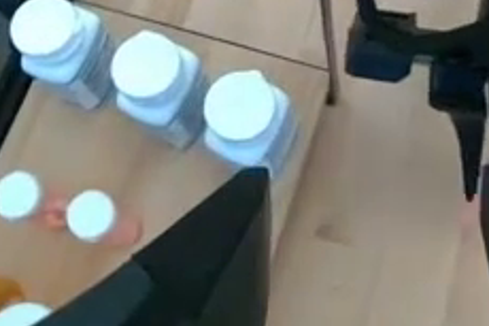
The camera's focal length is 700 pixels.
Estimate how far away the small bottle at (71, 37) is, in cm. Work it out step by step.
True size ≈ 4.9 cm
Opposite edges: (44, 82), (88, 12)
Size in pixels = √((88 − 44)² + (82 − 12)²) = 83 px
Depth = focal length × true size ÷ size in pixels = 700 × 4.9 ÷ 83 = 41.3 cm
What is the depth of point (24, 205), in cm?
38.6
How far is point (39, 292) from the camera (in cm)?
42.7
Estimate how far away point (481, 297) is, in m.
0.45
